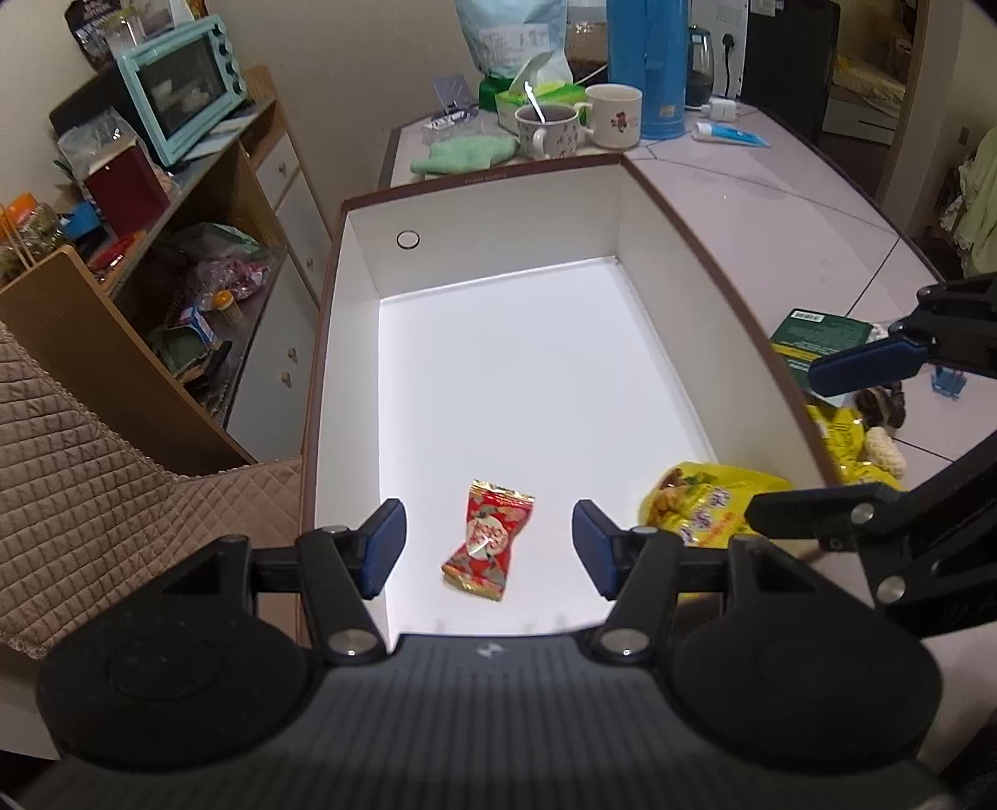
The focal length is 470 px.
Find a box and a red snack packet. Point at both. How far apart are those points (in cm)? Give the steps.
Box: pixel (531, 327), depth ≈ 39.3 cm
Red snack packet: pixel (496, 513), depth ≈ 28.6 cm
Difference in the image plane ≈ 13.6 cm
Depth difference = 39.3 - 28.6 = 10.7 cm
Straight-line distance = sqrt(difference in the image plane^2 + depth difference^2) = sqrt(13.6^2 + 10.7^2) = 17.3 cm
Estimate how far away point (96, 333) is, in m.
0.505
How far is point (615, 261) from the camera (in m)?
0.430
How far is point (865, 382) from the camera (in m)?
0.140
